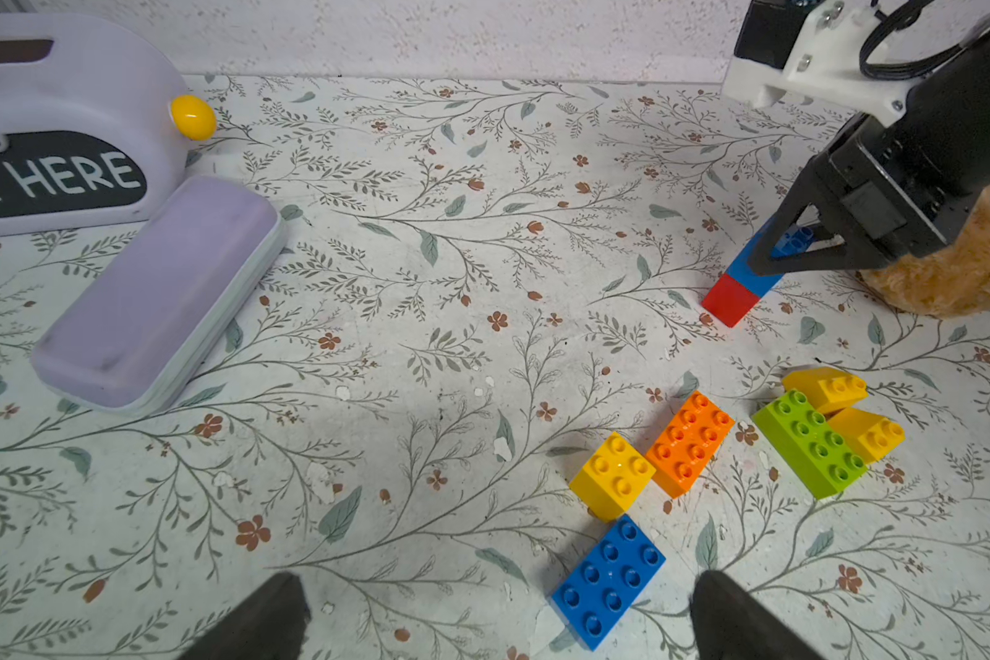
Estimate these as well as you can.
Distance from camera: which is greater, the yellow brick at (613,475) or the lime green brick at (794,427)? The lime green brick.
Please tell me how long the lego at (613,573) is. 6.3 centimetres.
What width must the gripper clear to close on the lime green brick at (794,427)? 3.5 centimetres.
How much is the width of the yellow brick at (613,475)? 4.3 centimetres.
